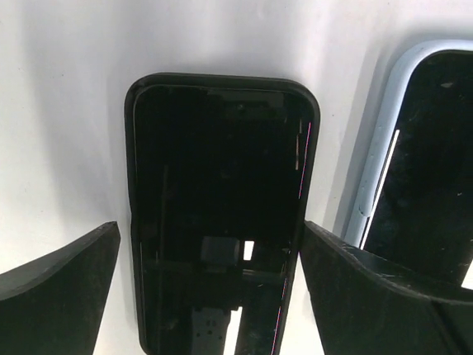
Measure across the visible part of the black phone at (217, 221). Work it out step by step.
Actual span: about 7.6 cm
Edge pixels: (132, 217), (303, 226)
Span in pixels = sqrt((303 - 132)^2 + (226 - 217)^2) = 171 px
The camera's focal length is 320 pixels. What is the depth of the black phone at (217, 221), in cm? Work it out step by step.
Depth = focal length * actual span / span in pixels = 320 * 7.6 / 171 = 14.2 cm
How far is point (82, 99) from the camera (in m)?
0.130
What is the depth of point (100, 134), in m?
0.136
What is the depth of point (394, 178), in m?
0.130
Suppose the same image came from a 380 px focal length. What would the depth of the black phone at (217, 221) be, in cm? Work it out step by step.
Depth = focal length * actual span / span in pixels = 380 * 7.6 / 171 = 16.9 cm
